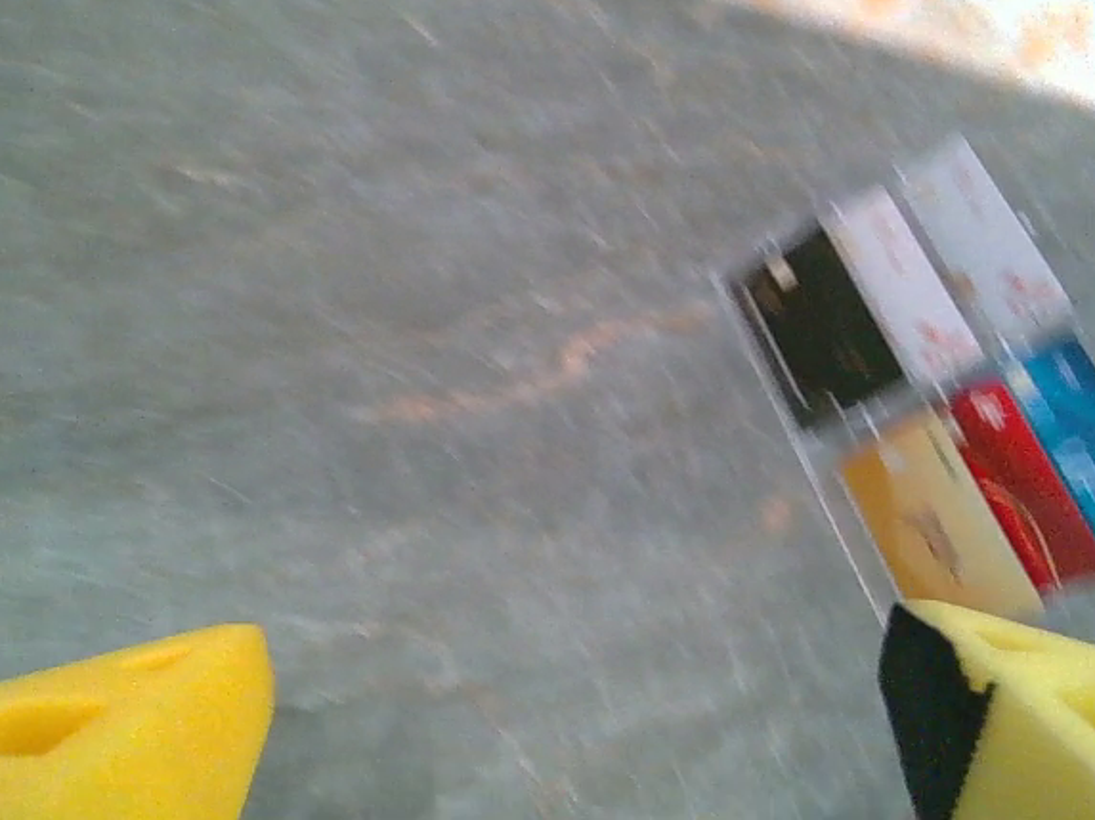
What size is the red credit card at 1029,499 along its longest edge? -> ~3.3 in
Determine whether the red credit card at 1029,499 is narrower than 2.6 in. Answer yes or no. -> Yes
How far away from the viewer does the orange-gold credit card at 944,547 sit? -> ~12.5 in
